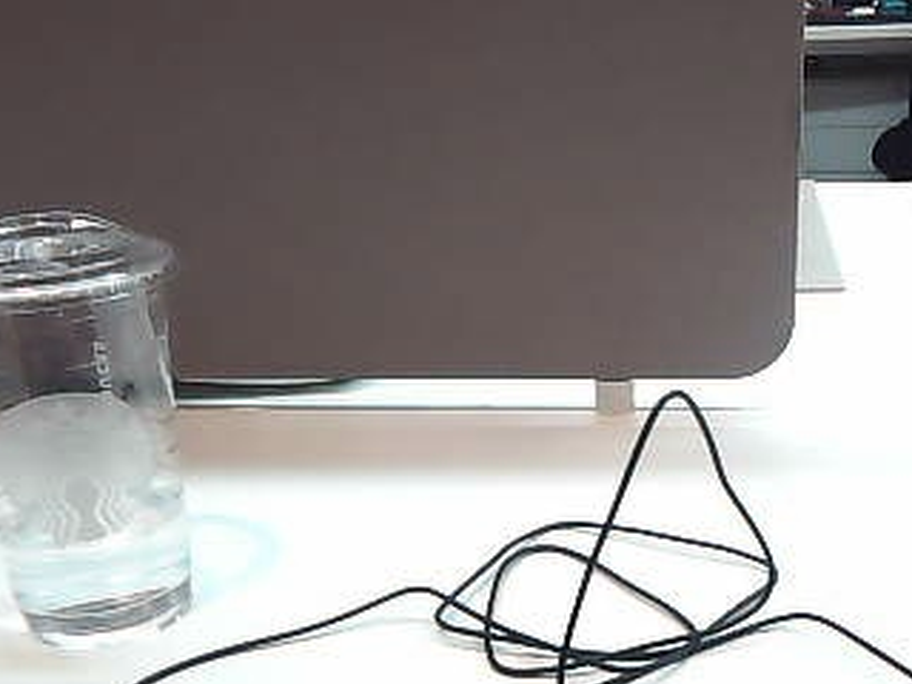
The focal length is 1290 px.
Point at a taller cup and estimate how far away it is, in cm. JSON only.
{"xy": [38, 306], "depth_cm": 44.3}
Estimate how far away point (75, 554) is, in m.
0.488
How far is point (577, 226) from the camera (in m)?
0.685
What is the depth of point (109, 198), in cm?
69.9
